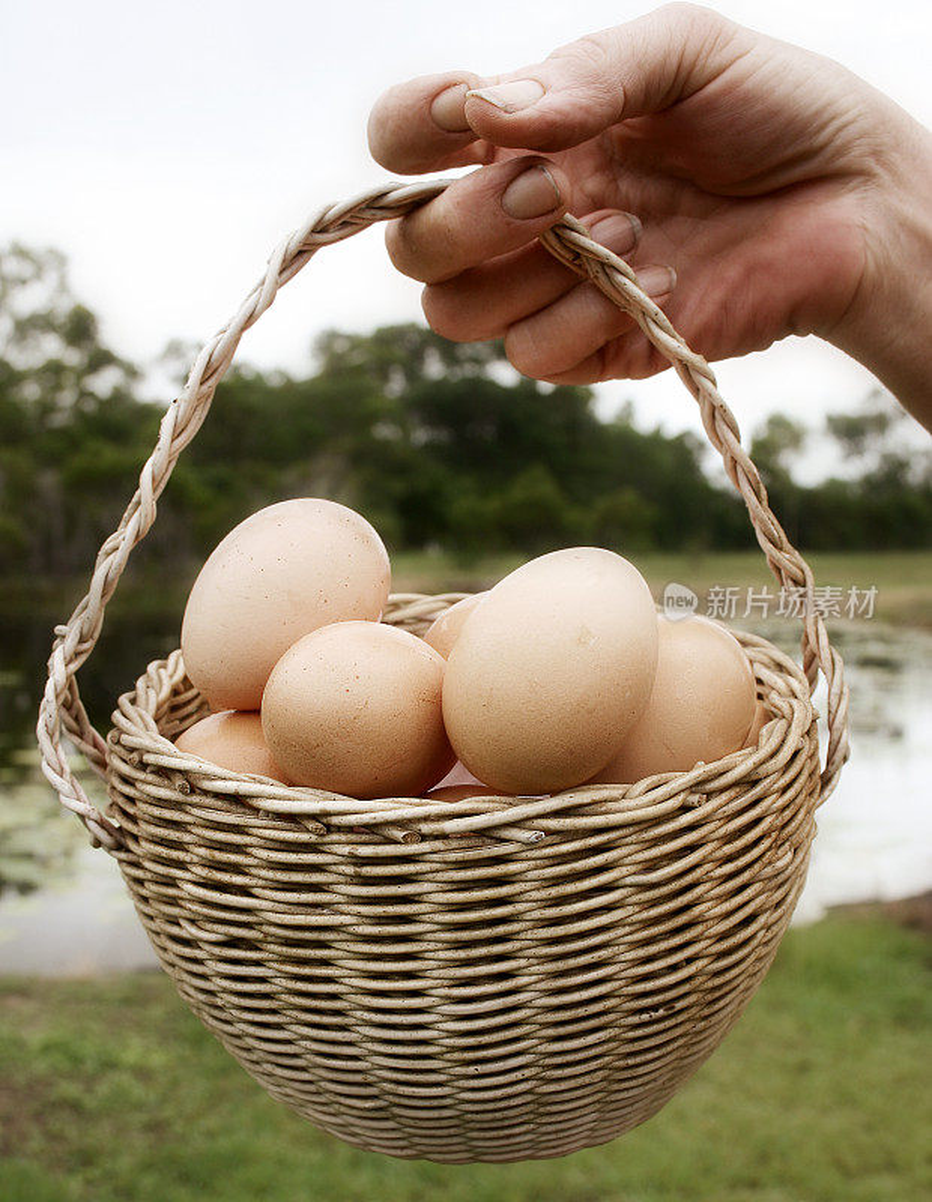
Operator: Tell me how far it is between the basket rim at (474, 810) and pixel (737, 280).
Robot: As the crow flies, the basket rim at (474, 810) to pixel (737, 280) is 24.3 cm.
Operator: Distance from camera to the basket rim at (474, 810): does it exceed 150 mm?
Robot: Yep
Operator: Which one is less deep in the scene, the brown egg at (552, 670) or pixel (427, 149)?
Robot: Of the brown egg at (552, 670) and pixel (427, 149), the one in front from the camera's view is the brown egg at (552, 670).
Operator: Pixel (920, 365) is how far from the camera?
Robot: The distance between the lens and pixel (920, 365) is 48.0 cm.
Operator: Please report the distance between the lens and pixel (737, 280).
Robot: The camera is separated from pixel (737, 280) by 48.1 cm.
